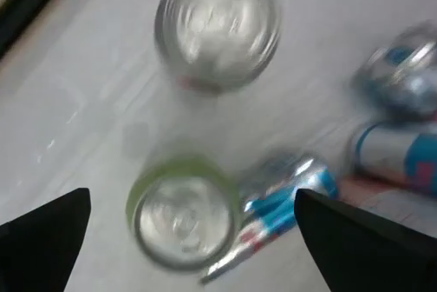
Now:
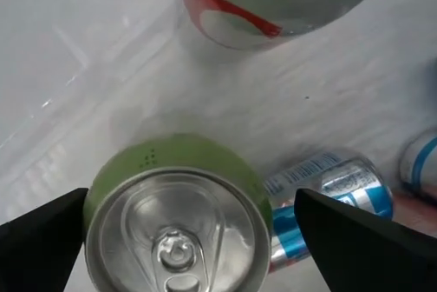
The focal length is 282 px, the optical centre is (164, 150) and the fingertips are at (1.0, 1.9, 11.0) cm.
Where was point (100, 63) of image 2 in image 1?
[96, 101]
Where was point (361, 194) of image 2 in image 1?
[315, 179]
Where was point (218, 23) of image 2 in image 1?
[187, 82]
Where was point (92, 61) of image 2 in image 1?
[89, 100]
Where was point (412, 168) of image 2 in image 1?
[354, 155]
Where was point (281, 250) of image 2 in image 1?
[266, 229]
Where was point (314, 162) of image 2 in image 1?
[280, 161]
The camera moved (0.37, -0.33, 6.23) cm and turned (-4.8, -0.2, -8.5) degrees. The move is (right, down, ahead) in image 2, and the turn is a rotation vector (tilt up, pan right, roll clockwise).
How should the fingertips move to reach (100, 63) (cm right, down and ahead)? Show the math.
Match in image 1: (96, 101)
Lens distortion: small
Corrected for the turn = (96, 101) rotated by (4.8, 0.2, 8.5) degrees = (106, 67)
Shift in x = 106 - 100 = 6 px, too small to triangulate
Depth: about 18.9 cm
Right of the camera = (x - centre x) * depth / focal length = (100 - 164) * 18.9 / 282 = -4.3 cm
Down from the camera = (y - centre y) * depth / focal length = (63 - 150) * 18.9 / 282 = -5.8 cm
Offset = (right, down, depth) - fingertips = (-4.3, -5.8, 18.9) - (1.0, 1.9, 11.0) = (-5.3, -7.7, 7.9) cm
Between the fingers? no
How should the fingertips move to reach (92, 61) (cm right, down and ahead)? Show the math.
Match in image 1: (89, 100)
Lens distortion: small
Corrected for the turn = (89, 100) rotated by (4.8, 0.2, 8.5) degrees = (99, 65)
Shift in x = 99 - 92 = 7 px, too small to triangulate
Depth: about 18.9 cm
Right of the camera = (x - centre x) * depth / focal length = (92 - 164) * 18.9 / 282 = -4.8 cm
Down from the camera = (y - centre y) * depth / focal length = (61 - 150) * 18.9 / 282 = -6.0 cm
Offset = (right, down, depth) - fingertips = (-4.8, -6.0, 18.9) - (1.0, 1.9, 11.0) = (-5.8, -7.9, 7.9) cm
Between the fingers? no
